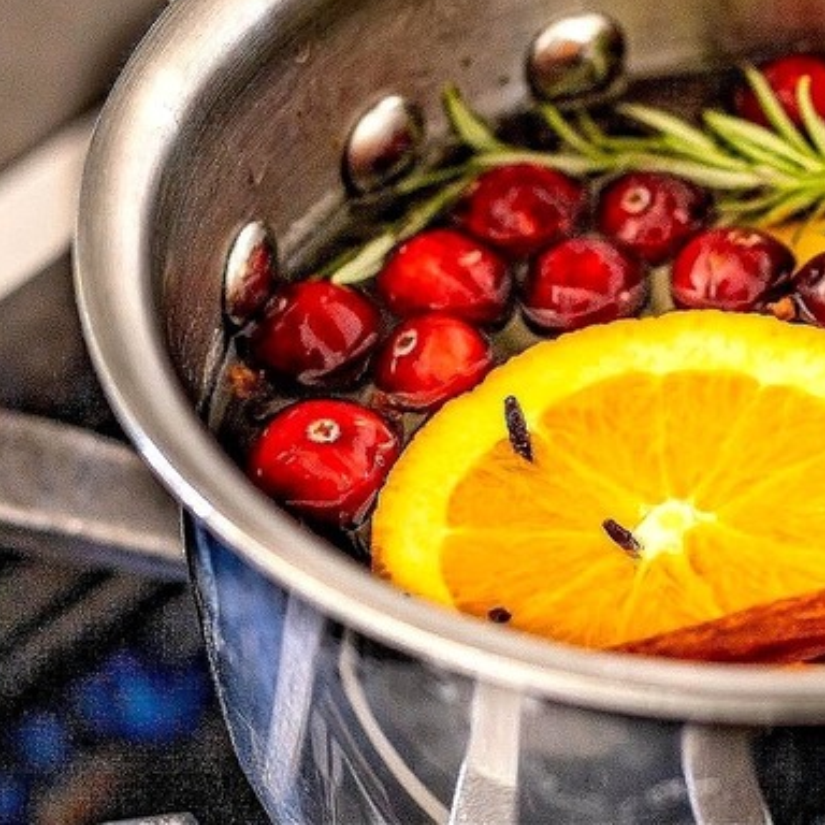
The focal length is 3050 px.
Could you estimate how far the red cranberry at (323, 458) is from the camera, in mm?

378 mm

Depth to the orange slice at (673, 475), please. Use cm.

36.2 cm

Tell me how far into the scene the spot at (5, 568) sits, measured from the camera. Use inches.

16.4 in

